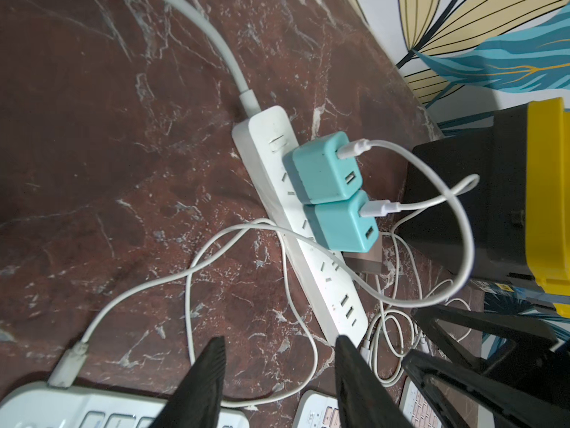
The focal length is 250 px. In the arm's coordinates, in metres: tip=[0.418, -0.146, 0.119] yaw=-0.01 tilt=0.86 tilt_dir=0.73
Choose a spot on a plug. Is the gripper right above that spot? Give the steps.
Plug: at (347, 231)
Going straight down, the gripper lands at: (185, 292)
Error right in the picture ≈ 0.093 m
Error up in the picture ≈ 0.039 m
Picture right, in the arm's axes = (cos(yaw), sin(yaw)) = (cos(-0.01), sin(-0.01)) = (1.000, -0.010)
Picture up, in the arm's axes = (-sin(yaw), cos(yaw)) = (0.010, 1.000)
Move = error right · picture right + error up · picture up = 0.093 · (1.000, -0.010) + 0.039 · (0.010, 1.000) = (0.093, 0.038) m
Goal = tip + move = (0.418, -0.146) + (0.093, 0.038) = (0.511, -0.108) m
Length of the move = √(0.093² + 0.038²) = 0.100 m
Lined up (within 0.02 m)? 0.100 ≥ 0.02, so no
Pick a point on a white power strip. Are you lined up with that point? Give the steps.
White power strip: at (265, 138)
Going straight down, the gripper lands at: (185, 292)
Error right in the picture ≈ 0.047 m
Error up in the picture ≈ 0.102 m
Picture right, in the arm's axes = (cos(yaw), sin(yaw)) = (cos(-0.01), sin(-0.01)) = (1.000, -0.010)
Picture up, in the arm's axes = (-sin(yaw), cos(yaw)) = (0.010, 1.000)
Move = error right · picture right + error up · picture up = 0.047 · (1.000, -0.010) + 0.102 · (0.010, 1.000) = (0.048, 0.102) m
Goal = tip + move = (0.418, -0.146) + (0.048, 0.102) = (0.466, -0.044) m
Length of the move = √(0.048² + 0.102²) = 0.113 m
Lined up (within 0.02 m)? 0.113 ≥ 0.02, so no
